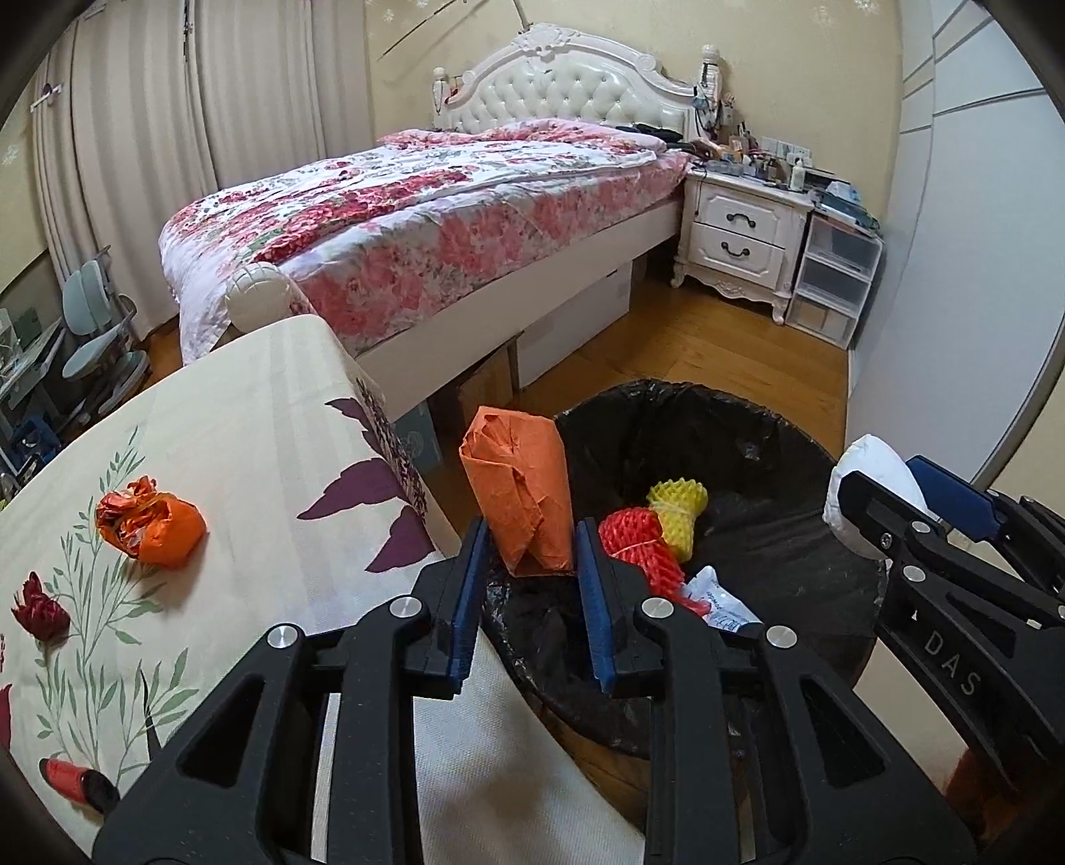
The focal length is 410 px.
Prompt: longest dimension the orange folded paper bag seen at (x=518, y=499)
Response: Best guess, 5.1 centimetres.

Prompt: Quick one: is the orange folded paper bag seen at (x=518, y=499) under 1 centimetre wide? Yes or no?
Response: No

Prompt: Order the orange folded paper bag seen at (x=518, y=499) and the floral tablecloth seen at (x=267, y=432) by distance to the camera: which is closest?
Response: The orange folded paper bag sits closer.

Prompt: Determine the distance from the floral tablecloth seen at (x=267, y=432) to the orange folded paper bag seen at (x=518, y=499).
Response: Somewhere around 16.9 centimetres.

